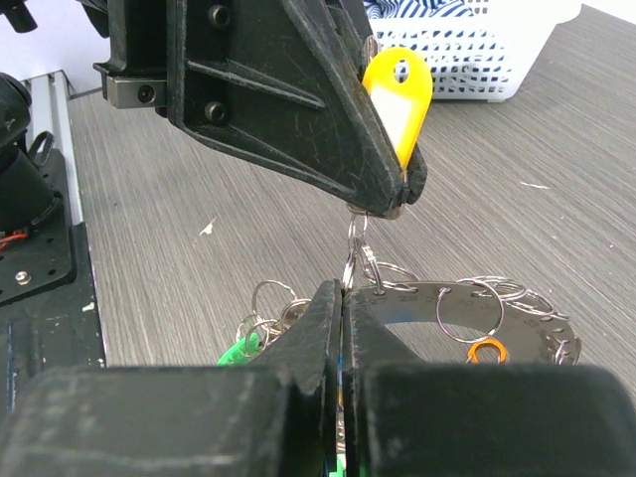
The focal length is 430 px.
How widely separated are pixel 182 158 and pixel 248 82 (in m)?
0.350

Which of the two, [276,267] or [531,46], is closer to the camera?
[276,267]

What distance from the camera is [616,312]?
0.280 m

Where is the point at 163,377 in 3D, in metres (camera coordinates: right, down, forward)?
(-0.012, 0.011, 0.035)

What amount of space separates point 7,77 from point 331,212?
27.0cm

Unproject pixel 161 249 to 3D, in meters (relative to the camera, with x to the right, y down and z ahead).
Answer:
(-0.133, 0.010, 0.377)

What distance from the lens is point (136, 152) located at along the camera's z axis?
0.477m

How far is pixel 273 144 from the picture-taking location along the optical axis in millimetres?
142

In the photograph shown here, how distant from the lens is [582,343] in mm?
270

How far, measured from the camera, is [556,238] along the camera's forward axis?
0.329 meters

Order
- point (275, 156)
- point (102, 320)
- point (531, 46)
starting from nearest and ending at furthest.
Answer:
1. point (275, 156)
2. point (102, 320)
3. point (531, 46)

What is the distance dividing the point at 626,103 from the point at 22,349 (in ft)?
1.959

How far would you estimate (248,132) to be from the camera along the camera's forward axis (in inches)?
5.76

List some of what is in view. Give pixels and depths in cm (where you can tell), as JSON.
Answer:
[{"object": "keyring", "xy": [414, 315]}, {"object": "flat yellow plastic key tag", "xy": [398, 91], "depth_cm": 12.2}]

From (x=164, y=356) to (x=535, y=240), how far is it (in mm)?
292

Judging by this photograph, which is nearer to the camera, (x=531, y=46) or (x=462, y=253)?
(x=462, y=253)

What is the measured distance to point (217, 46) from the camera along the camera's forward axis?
13.4cm

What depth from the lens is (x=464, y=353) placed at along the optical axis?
10.91 inches
